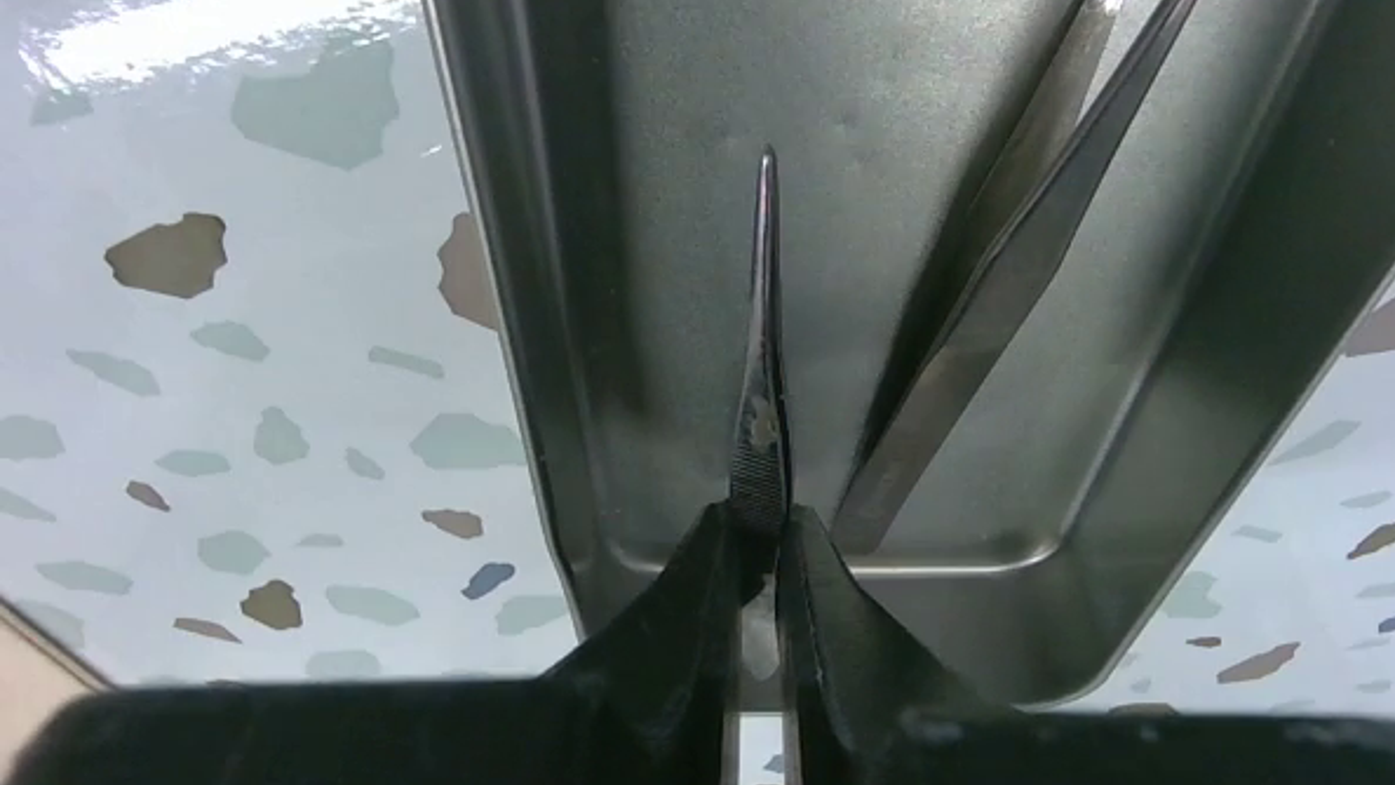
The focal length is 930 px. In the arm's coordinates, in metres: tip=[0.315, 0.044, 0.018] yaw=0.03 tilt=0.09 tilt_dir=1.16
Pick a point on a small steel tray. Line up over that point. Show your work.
Small steel tray: pixel (661, 8)
Going straight down, the gripper lands at: (761, 527)
Offset right in the image ≈ -0.010 m
Offset up in the image ≈ 0.080 m
Image right, in the arm's axes = (cos(yaw), sin(yaw)) = (cos(0.03), sin(0.03)) = (1.000, 0.030)
Image up, in the arm's axes = (-sin(yaw), cos(yaw)) = (-0.030, 1.000)
Move = offset right × image right + offset up × image up = -0.010 × (1.000, 0.030) + 0.080 × (-0.030, 1.000) = (-0.012, 0.080) m
Target = tip + move = (0.315, 0.044) + (-0.012, 0.080) = (0.303, 0.124) m
Length of the move = √((-0.012)² + 0.080²) = 0.081 m
Lined up already (within 0.02 m)? 0.081 ≥ 0.02, so no
